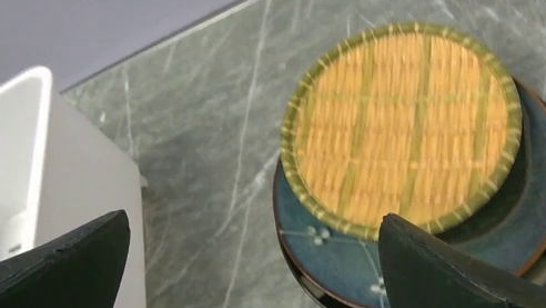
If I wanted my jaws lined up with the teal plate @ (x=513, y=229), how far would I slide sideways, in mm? right: 163 millimeters
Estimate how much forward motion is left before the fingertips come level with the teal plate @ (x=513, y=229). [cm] about 6.8 centimeters
